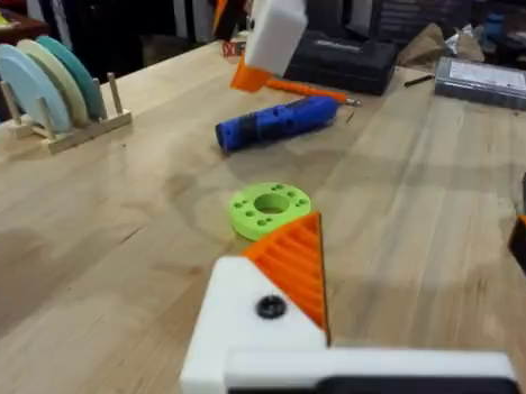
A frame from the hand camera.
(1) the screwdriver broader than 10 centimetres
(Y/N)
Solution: N
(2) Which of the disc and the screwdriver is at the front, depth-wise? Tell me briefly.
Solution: I'd say the disc.
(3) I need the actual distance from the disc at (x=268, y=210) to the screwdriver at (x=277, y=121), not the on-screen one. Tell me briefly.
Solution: They're about 17.6 centimetres apart.
